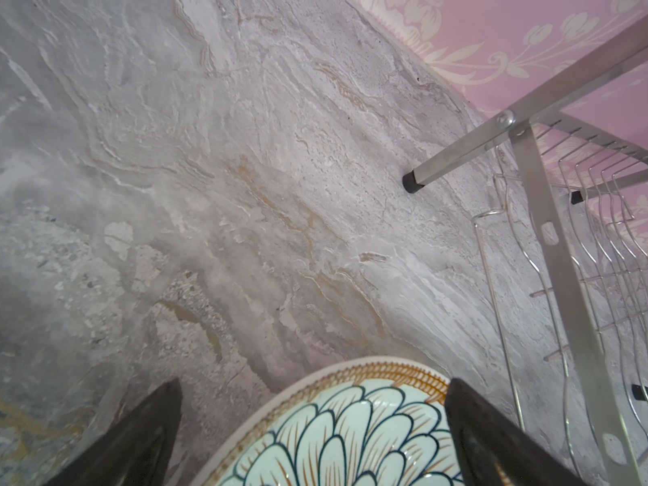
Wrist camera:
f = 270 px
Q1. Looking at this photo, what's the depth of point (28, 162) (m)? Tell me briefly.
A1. 0.113 meters from the camera.

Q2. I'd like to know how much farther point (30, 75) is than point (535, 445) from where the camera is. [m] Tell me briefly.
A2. Something like 0.051 meters.

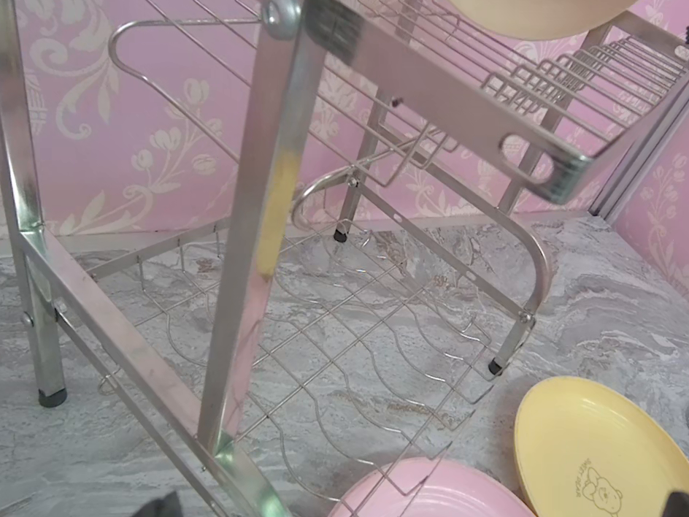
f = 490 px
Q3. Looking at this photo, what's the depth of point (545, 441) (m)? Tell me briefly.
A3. 0.451 meters from the camera.

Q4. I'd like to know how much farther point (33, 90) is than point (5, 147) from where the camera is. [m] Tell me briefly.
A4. Something like 0.168 meters.

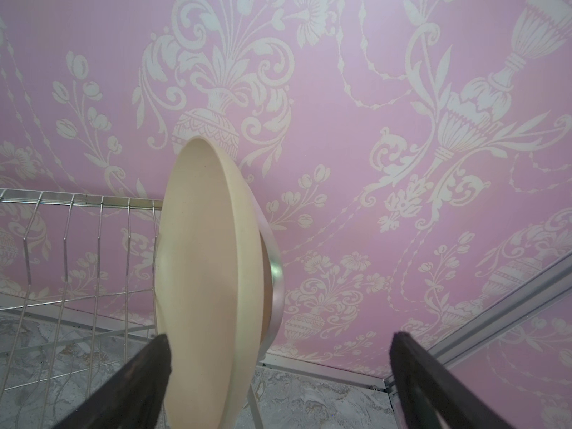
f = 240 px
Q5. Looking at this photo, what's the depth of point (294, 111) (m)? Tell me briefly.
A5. 0.279 meters from the camera.

